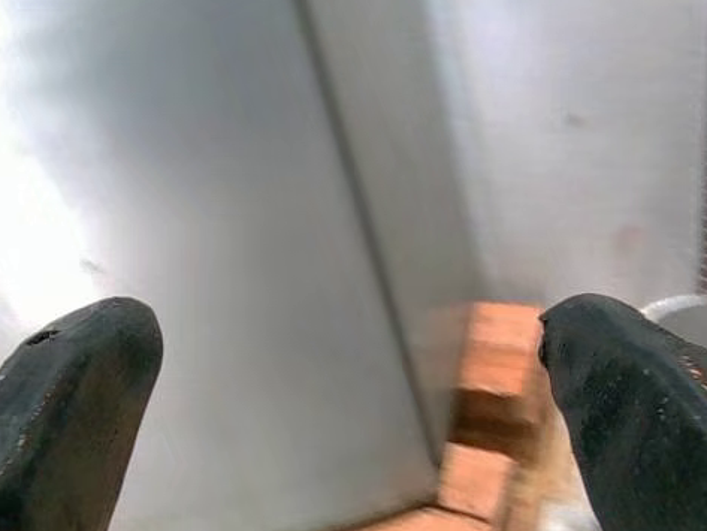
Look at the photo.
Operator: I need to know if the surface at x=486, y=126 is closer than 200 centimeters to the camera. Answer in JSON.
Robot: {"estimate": true}
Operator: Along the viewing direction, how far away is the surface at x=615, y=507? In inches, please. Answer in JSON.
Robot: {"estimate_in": 3.2}
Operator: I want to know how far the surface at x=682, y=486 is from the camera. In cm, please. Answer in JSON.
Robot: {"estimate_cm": 6.9}
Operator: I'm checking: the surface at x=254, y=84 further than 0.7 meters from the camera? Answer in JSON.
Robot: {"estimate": false}
